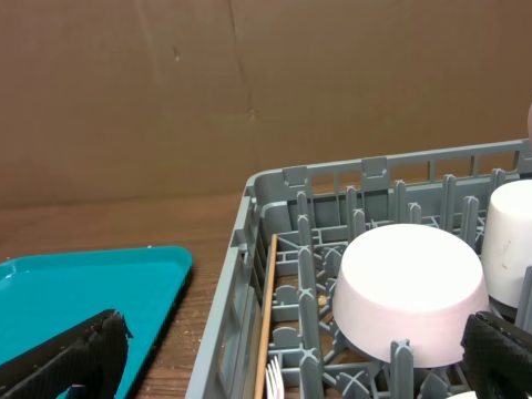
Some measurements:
the small white bowl located at (410, 288) left-right offset from the jaws	right by 3 inches
the wooden stick left-right offset from the jaws	left by 1 inch
L/R of the fork w.r.t. gripper	left
gripper line to the fork, vertical (wrist cam)	down by 6 inches
camera-to-wooden stick distance	18 inches
